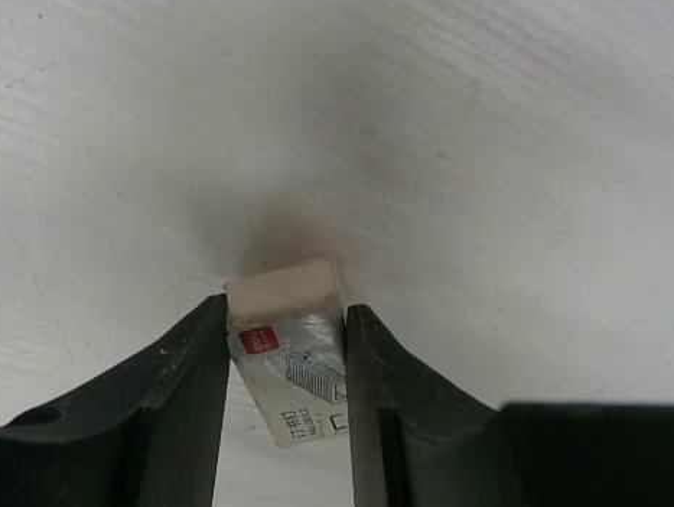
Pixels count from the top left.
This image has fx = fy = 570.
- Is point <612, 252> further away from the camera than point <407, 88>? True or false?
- true
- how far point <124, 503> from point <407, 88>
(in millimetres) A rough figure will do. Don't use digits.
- one hundred two millimetres
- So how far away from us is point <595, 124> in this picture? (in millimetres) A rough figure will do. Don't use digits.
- one hundred forty millimetres
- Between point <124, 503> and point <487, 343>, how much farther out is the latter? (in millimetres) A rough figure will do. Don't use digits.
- one hundred eleven millimetres
